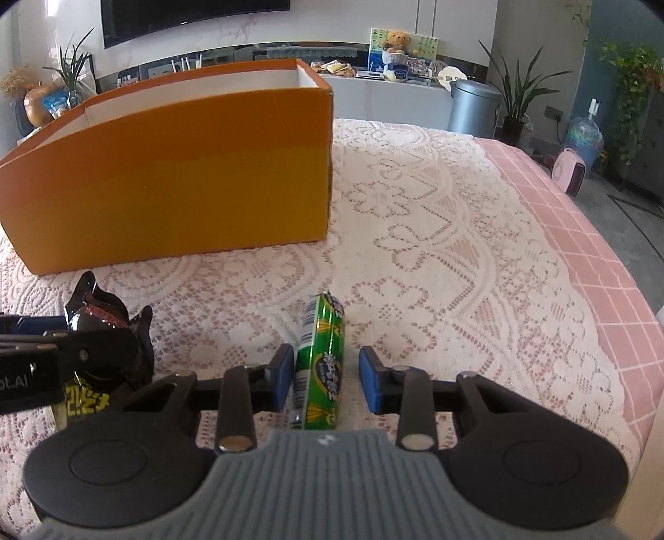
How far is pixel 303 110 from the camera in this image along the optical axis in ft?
0.534

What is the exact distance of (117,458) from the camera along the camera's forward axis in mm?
44

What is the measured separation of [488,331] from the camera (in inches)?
7.33

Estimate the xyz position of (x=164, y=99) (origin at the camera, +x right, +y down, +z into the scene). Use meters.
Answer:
(-0.198, -0.218, 0.292)

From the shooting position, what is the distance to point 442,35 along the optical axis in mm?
1287

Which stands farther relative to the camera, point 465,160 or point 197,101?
point 465,160

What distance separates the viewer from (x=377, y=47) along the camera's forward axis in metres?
1.363

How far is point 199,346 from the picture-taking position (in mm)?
172

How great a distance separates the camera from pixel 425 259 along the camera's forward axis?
0.755 feet

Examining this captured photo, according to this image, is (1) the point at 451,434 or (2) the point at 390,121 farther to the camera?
(2) the point at 390,121

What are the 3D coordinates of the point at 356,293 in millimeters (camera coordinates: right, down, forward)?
(19, 9, 206)

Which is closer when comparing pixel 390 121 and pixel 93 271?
pixel 93 271

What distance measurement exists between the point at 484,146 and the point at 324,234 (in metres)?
0.376

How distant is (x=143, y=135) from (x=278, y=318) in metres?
0.143

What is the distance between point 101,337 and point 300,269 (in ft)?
0.458

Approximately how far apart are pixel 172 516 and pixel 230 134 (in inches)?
7.20

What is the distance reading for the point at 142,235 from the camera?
0.662 ft

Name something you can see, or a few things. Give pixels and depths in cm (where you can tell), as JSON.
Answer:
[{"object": "green snack packet", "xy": [322, 366], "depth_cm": 12.5}, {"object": "lace tablecloth", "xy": [436, 249]}, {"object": "grey bin", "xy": [473, 106], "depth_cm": 120.1}]
